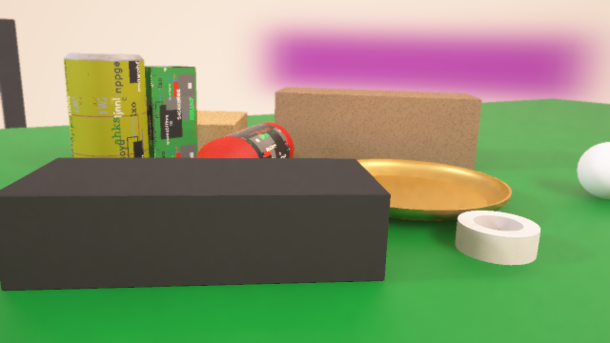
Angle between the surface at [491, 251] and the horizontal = 90°
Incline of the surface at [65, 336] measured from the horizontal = 0°
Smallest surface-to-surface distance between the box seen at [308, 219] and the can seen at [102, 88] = 8 cm
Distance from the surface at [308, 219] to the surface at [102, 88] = 24 cm
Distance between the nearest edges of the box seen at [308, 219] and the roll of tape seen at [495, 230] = 6 cm
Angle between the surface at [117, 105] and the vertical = 0°
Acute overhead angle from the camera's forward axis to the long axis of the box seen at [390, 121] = 84°
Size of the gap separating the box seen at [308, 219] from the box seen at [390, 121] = 21 cm
